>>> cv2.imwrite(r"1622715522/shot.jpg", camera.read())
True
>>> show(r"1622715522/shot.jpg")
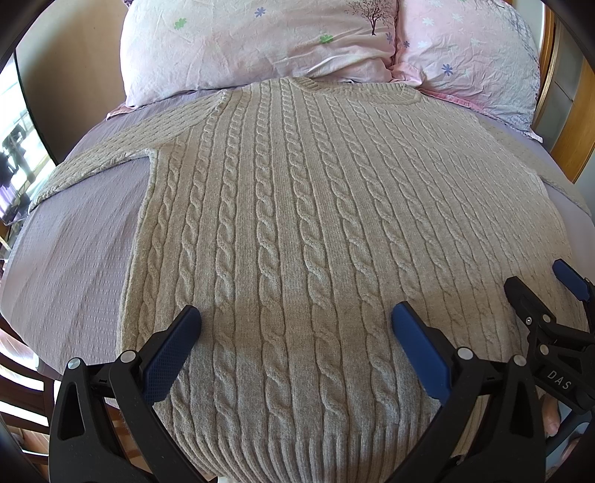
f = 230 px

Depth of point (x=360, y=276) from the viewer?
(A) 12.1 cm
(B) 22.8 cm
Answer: (A) 12.1 cm
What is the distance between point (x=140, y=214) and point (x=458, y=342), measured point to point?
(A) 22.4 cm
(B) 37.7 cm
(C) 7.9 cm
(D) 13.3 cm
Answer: (A) 22.4 cm
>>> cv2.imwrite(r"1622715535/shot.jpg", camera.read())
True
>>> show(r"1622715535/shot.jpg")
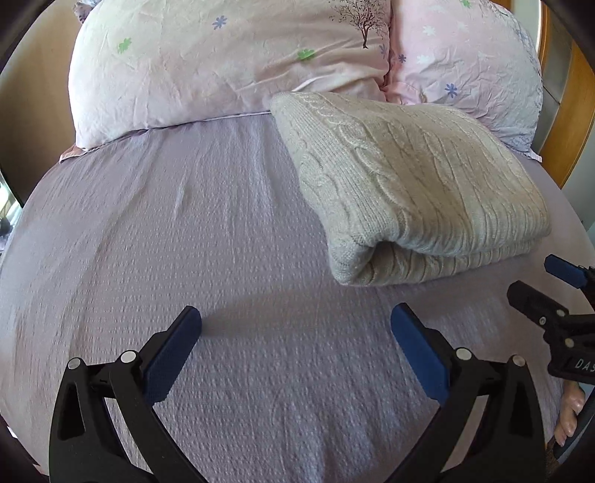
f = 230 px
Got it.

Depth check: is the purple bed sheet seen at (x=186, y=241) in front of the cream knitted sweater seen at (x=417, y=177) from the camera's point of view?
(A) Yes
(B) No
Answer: (B) No
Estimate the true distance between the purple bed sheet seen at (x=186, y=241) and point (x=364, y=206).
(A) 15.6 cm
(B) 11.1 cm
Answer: (B) 11.1 cm
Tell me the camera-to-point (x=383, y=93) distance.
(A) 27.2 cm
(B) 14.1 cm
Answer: (A) 27.2 cm
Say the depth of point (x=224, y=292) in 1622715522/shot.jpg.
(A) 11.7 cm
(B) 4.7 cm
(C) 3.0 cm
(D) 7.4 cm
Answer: (A) 11.7 cm
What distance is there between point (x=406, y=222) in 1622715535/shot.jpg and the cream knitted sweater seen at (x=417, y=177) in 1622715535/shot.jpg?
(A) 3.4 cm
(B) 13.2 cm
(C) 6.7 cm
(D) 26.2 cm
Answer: (A) 3.4 cm
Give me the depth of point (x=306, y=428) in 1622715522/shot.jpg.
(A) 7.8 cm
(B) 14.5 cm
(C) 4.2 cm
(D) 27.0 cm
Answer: (A) 7.8 cm
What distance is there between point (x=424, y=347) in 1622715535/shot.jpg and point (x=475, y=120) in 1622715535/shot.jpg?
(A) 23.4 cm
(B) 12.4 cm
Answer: (A) 23.4 cm
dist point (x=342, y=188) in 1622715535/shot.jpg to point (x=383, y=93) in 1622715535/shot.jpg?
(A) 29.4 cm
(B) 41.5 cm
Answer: (A) 29.4 cm
